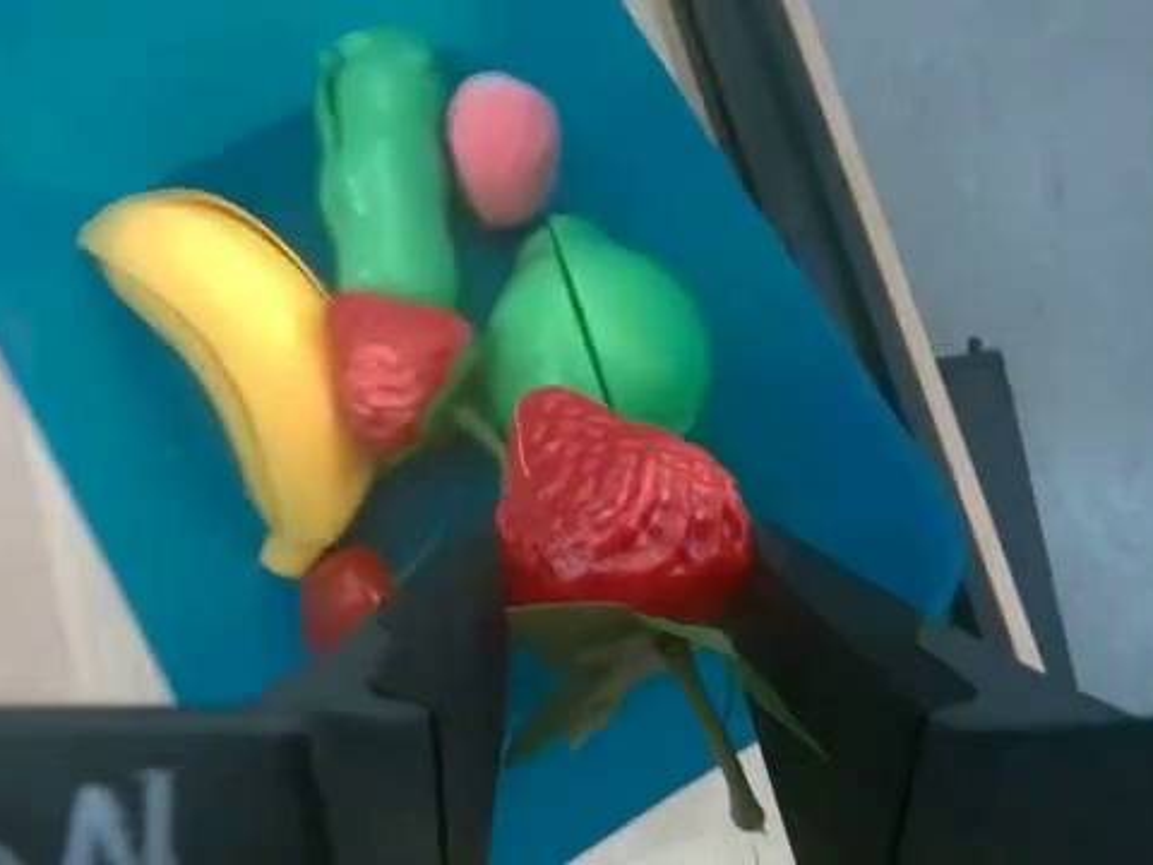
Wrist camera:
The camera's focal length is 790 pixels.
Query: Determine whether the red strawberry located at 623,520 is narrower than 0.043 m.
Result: yes
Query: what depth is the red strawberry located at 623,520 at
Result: approx. 0.087 m
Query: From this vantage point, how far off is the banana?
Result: approx. 0.160 m
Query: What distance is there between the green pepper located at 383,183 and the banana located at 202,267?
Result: approx. 0.041 m
